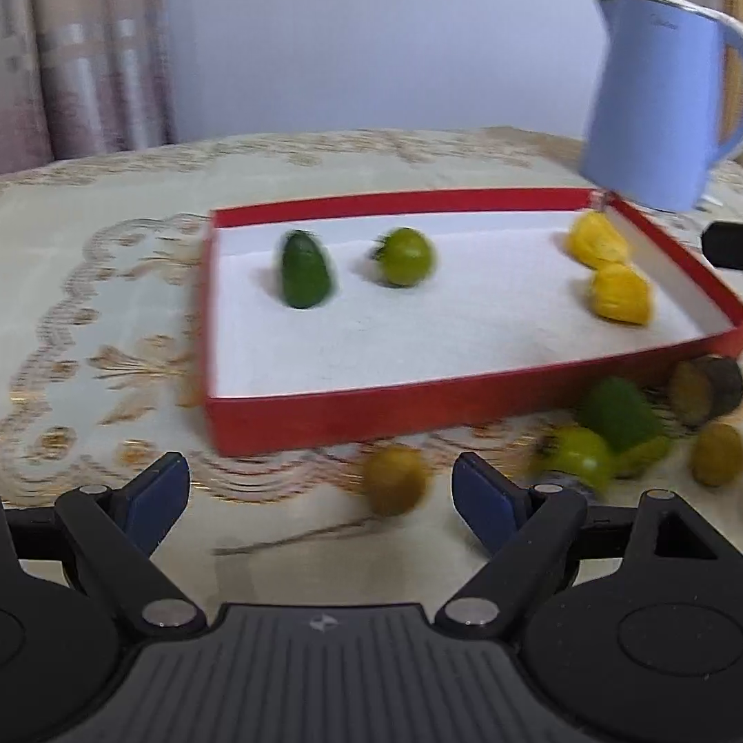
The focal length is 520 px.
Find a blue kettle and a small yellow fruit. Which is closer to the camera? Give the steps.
Blue kettle: at (653, 138), depth: about 42.3 cm
Small yellow fruit: at (396, 477), depth: about 18.3 cm
Compare the depths: 18.3 < 42.3
Answer: small yellow fruit
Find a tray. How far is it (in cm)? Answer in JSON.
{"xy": [500, 334], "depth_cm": 27.8}
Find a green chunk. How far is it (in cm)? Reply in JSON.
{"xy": [615, 409], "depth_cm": 19.4}
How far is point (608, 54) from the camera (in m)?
0.43
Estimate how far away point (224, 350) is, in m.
0.27
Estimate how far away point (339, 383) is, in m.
0.25
